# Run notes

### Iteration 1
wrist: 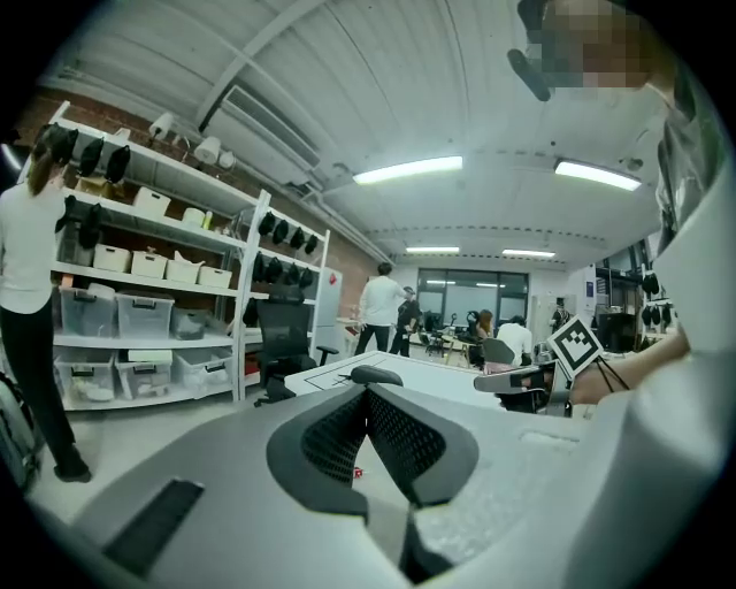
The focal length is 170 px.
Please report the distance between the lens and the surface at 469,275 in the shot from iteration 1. The surface at 469,275 in the shot from iteration 1 sits about 490 cm away.

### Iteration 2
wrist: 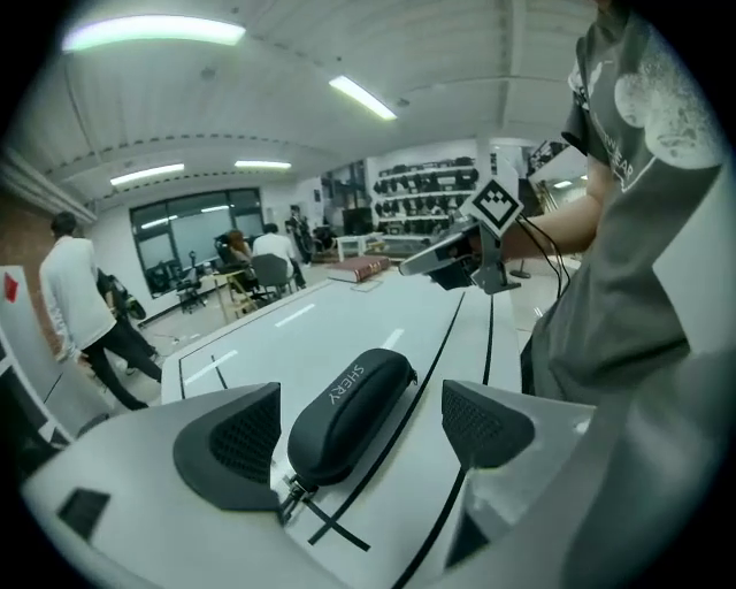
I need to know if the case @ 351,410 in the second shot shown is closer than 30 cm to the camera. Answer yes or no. yes
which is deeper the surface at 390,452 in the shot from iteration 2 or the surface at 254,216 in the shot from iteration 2 The more distant is the surface at 254,216 in the shot from iteration 2.
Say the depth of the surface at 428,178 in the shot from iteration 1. It's roughly 213 cm from the lens.
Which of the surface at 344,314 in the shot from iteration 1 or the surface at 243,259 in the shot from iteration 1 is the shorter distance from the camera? Should be the surface at 243,259 in the shot from iteration 1.
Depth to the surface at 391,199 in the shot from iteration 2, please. Maybe 318 cm.
